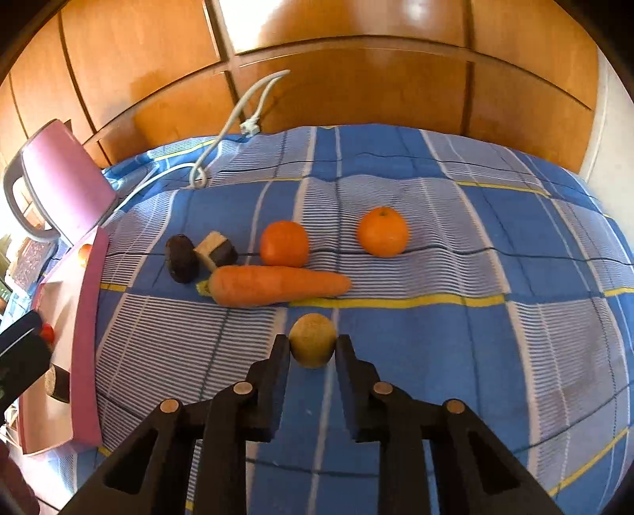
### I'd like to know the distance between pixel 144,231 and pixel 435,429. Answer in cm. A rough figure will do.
around 34 cm

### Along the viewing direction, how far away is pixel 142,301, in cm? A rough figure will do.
around 19 cm

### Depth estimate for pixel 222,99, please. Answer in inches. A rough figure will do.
around 12 in

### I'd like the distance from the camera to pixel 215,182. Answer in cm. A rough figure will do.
around 29 cm

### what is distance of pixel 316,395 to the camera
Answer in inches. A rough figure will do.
around 5 in

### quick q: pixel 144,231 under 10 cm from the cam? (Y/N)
N

